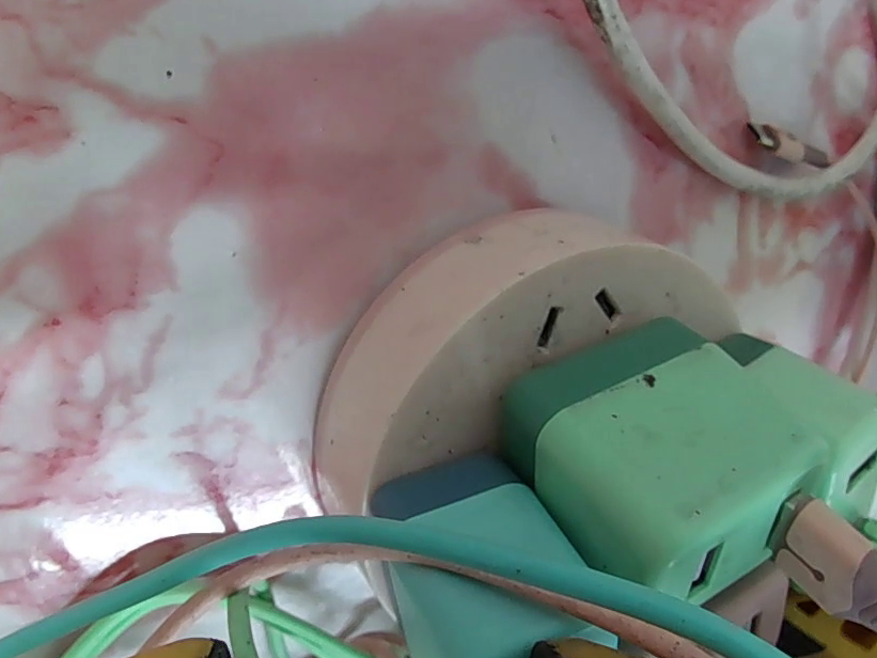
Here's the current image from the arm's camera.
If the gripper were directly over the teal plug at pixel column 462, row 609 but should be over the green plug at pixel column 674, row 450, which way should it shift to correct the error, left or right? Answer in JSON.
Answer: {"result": "right"}
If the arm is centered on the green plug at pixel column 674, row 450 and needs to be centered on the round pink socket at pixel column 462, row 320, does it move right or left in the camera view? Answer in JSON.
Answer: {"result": "left"}
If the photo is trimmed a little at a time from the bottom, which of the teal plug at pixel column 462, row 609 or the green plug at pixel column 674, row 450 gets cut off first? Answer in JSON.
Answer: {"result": "the teal plug"}
